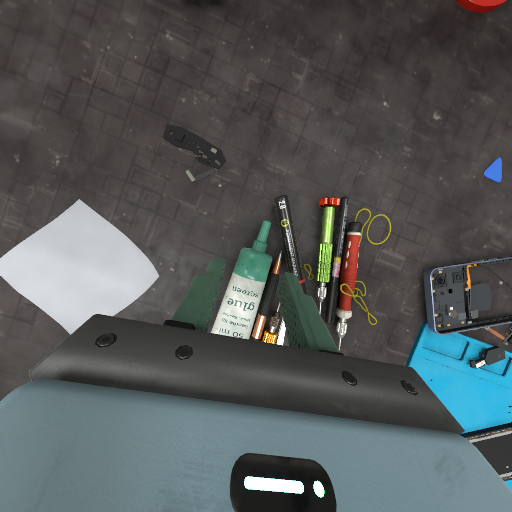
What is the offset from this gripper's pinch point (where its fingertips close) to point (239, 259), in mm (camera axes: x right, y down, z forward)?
(-14, -13, 37)

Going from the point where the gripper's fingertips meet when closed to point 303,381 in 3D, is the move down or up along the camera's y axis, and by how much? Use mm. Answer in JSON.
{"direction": "down", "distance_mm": 20}

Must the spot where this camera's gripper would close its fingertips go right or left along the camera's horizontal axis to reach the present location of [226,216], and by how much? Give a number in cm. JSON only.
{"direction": "left", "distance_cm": 2.9}

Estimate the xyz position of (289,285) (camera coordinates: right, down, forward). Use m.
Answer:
(0.023, 0.020, 0.131)

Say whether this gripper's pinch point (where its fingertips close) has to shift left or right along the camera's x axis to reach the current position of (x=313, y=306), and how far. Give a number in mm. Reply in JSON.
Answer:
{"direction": "right", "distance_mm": 37}

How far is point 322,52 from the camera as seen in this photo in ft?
0.66

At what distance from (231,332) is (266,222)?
0.12 meters

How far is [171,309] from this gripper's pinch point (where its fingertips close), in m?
0.11

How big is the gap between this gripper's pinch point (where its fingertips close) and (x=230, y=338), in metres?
0.09

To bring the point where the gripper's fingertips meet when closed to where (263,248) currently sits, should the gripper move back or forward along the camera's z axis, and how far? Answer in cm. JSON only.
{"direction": "forward", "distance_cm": 3.5}

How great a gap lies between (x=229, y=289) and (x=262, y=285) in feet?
0.11

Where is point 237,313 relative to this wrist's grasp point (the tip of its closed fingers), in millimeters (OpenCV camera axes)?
(-17, 43, 45)

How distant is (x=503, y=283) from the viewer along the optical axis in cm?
23.6

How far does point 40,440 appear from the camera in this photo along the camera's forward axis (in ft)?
0.10

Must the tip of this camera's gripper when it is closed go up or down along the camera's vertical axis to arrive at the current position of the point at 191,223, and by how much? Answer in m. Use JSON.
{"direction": "up", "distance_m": 0.050}

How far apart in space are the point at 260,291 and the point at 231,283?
0.03 metres

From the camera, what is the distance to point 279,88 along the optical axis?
198mm

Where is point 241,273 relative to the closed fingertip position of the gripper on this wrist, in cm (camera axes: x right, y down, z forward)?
(-1.2, 0.1, 3.4)

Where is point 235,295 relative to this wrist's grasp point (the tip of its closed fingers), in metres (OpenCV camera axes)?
(-0.018, 0.024, 0.041)

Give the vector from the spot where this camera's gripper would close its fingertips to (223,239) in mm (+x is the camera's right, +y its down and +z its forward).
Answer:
(-32, -34, 51)
